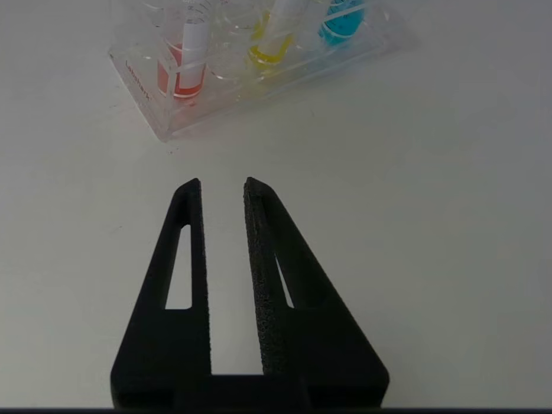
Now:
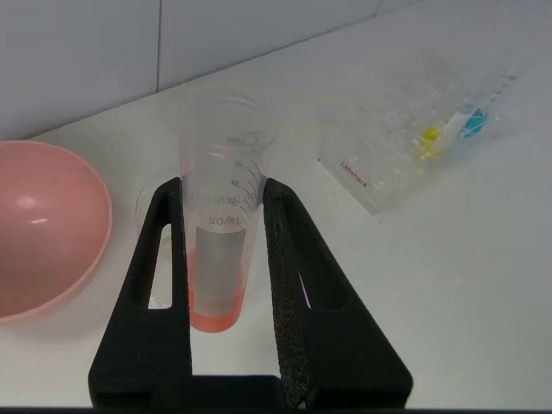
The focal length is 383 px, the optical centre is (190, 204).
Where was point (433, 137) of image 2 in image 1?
[262, 27]
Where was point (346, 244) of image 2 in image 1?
[101, 180]
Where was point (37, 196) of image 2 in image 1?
out of view
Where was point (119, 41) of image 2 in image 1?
out of view
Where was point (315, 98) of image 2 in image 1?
out of view
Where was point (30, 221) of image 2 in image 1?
out of view
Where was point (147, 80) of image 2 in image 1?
out of view
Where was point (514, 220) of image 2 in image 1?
[365, 166]
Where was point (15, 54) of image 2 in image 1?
out of view
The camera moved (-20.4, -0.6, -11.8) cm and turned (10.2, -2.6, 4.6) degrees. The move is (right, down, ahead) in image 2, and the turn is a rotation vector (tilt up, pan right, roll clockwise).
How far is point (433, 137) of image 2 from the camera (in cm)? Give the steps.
Match in image 1: (262, 27)
Lens distortion: small
Corrected for the turn = (262, 27) rotated by (-10.2, 2.6, -4.6) degrees = (264, 98)
Parallax in x = 264 − 433 = -169 px
Pixels from centre = 264 − 190 = 74 px
Depth = (focal length × move right − pixels from centre × move ahead) / parallax = (383 × (-20.4) − 74 × (-11.8)) / (-169) = (-7813.2 − (-873.2)) / (-169) = -6940 / (-169) = 41.1 cm
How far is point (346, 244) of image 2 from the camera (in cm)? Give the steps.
Match in image 1: (101, 180)
Lens distortion: small
Corrected for the turn = (101, 180) rotated by (-10.2, 2.6, -4.6) degrees = (120, 255)
Parallax in x = 120 − 346 = -226 px
Pixels from centre = 120 − 190 = -70 px
Depth = (focal length × move right − pixels from centre × move ahead) / parallax = (383 × (-20.4) − (-70) × (-11.8)) / (-226) = (-7813.2 − 826) / (-226) = -8639.2 / (-226) = 38.2 cm
